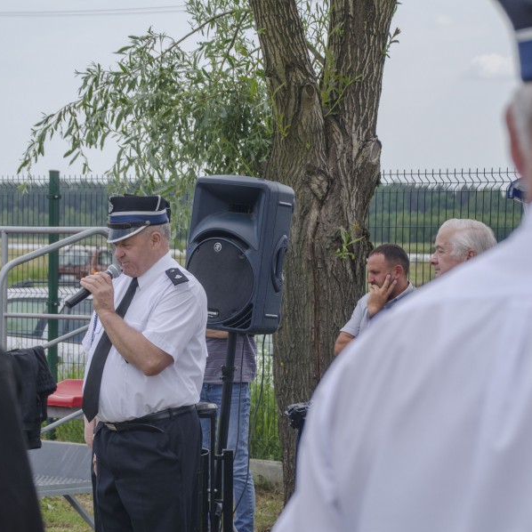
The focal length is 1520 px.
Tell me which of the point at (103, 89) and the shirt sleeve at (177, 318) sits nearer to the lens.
the shirt sleeve at (177, 318)
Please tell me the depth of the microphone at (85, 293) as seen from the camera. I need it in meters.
approximately 4.424 meters
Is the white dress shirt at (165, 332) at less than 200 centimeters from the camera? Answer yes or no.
no
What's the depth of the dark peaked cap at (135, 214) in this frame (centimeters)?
approximately 443.1 centimeters
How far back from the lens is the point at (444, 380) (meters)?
approximately 2.250 meters
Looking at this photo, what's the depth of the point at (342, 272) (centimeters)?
approximately 518.3 centimeters
